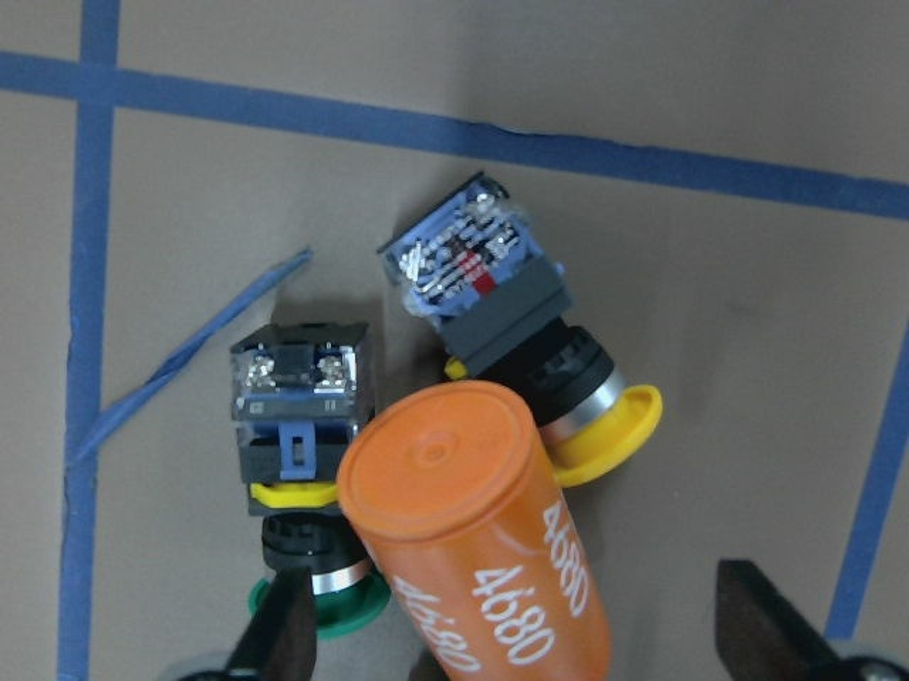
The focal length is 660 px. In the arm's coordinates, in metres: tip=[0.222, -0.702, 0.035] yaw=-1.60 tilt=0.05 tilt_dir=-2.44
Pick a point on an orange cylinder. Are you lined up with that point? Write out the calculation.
Orange cylinder: at (452, 500)
Spot straight below the gripper: (509, 579)
Error right in the image ≈ -0.014 m
Error up in the image ≈ 0.032 m
Image right, in the arm's axes = (cos(yaw), sin(yaw)) = (cos(-1.60), sin(-1.60)) = (-0.029, -1.000)
Image up, in the arm's axes = (-sin(yaw), cos(yaw)) = (1.000, -0.029)
Move = error right × image right + error up × image up = -0.014 × (-0.029, -1.000) + 0.032 × (1.000, -0.029) = (0.032, 0.013) m
New position = tip + move = (0.222, -0.702) + (0.032, 0.013) = (0.254, -0.689) m
Length of the move = √(0.032² + 0.013²) = 0.035 m
Lined up (within 0.02 m)? 0.035 ≥ 0.02, so no
